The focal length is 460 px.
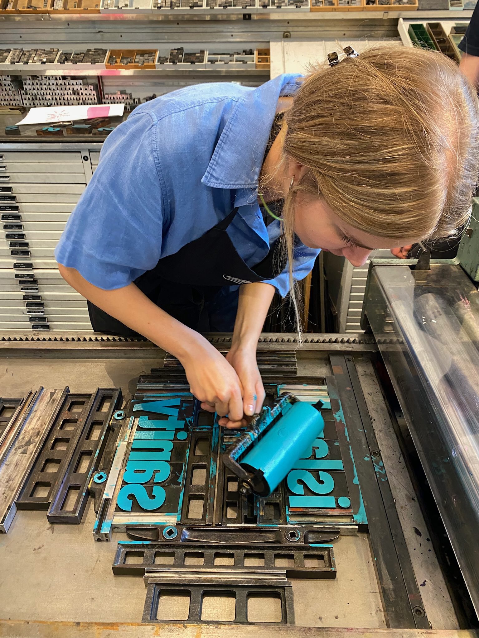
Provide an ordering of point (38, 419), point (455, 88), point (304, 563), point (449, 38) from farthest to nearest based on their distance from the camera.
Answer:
point (449, 38), point (38, 419), point (304, 563), point (455, 88)

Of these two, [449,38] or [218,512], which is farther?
[449,38]

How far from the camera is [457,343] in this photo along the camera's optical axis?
110cm

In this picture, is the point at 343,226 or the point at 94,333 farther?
the point at 94,333

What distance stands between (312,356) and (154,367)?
483 millimetres

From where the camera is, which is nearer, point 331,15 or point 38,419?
point 38,419

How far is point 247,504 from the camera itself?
100 centimetres

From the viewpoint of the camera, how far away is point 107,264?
99cm

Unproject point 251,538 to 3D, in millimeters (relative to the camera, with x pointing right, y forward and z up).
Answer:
(25, 922, -444)

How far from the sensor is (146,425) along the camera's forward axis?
3.77ft

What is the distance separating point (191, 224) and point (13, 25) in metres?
2.61

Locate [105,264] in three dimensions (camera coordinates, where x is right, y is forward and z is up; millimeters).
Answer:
(-288, 983, 119)

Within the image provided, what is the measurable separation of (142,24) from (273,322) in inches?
76.0

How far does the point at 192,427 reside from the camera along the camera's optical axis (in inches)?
45.5

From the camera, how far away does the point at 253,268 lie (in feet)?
4.07

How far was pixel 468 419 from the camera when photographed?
91 centimetres

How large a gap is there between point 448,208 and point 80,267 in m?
0.73

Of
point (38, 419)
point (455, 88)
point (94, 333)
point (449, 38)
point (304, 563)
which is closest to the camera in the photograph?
point (455, 88)

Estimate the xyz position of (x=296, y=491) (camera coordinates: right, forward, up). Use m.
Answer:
(0.13, 1.01, -0.38)

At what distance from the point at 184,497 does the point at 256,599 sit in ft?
0.82

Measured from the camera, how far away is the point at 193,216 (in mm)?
996

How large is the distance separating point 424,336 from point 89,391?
90 centimetres

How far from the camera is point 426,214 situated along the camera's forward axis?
74cm
